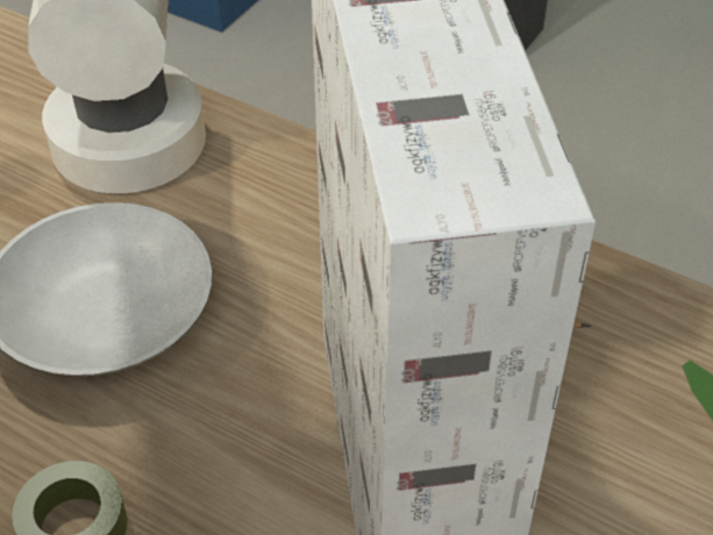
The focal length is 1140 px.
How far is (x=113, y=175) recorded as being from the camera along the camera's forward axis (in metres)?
0.690

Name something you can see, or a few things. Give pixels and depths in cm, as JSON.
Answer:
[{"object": "bowl", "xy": [95, 289], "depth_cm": 64.7}]

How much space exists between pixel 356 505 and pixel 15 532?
15.9 cm

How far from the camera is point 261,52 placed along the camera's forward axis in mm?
2164

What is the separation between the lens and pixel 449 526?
1.385 ft

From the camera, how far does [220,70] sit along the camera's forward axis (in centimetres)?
212.8

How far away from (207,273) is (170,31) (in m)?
1.678

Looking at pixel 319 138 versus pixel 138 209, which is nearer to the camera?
pixel 319 138

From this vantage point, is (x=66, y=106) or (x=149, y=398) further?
(x=66, y=106)

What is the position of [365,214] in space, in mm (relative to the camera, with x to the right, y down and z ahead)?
(3, -17, 357)

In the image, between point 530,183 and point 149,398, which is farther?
point 149,398

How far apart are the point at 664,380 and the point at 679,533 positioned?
9.1 centimetres

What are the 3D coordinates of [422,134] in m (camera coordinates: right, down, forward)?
(0.020, -0.039, 0.336)

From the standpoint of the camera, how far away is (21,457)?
1.884 ft

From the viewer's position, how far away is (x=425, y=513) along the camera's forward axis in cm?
41.3

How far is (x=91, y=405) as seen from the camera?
59.6 centimetres

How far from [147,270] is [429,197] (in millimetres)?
366

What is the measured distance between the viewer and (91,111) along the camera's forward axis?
68.4 cm
